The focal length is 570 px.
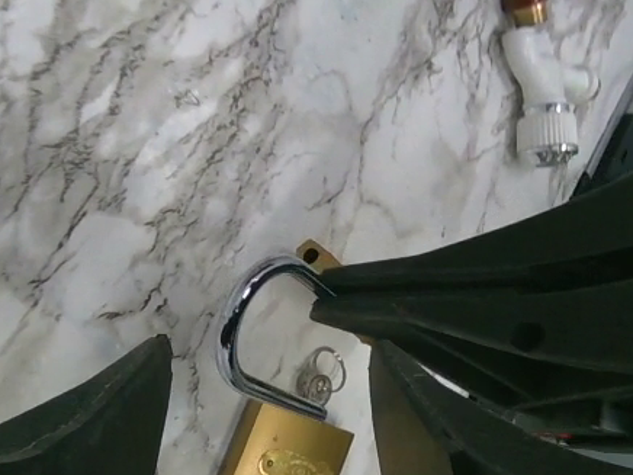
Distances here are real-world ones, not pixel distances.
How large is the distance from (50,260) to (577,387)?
0.17m

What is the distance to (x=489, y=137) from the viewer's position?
382 mm

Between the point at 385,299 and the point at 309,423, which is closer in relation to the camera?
the point at 385,299

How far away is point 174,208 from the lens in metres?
0.23

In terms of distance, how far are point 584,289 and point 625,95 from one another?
18.07 inches

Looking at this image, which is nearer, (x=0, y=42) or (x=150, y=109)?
(x=0, y=42)

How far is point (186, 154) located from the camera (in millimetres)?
232

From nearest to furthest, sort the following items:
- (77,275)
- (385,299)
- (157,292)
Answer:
(385,299) → (77,275) → (157,292)

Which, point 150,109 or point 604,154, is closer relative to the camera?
point 150,109

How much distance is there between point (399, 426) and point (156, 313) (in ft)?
0.47

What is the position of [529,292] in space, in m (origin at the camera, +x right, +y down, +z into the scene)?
(0.059, 0.015, 0.158)

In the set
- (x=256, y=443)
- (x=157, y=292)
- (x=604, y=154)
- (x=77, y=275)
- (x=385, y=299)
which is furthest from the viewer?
(x=604, y=154)

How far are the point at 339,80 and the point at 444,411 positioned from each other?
0.721ft

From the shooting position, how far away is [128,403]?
0.11 meters

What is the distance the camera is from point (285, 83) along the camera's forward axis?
26.4 centimetres

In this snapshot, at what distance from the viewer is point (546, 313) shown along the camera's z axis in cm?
14.5

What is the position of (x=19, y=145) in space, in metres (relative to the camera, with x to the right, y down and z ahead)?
(-0.100, -0.031, 0.189)

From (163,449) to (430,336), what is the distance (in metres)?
0.13

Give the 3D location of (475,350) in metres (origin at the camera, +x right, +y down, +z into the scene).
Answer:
(0.050, 0.036, 0.179)

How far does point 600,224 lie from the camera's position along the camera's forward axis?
0.466ft

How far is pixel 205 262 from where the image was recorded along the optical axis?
0.24 meters

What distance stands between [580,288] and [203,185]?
0.490 ft

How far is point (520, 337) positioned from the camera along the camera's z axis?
149 mm
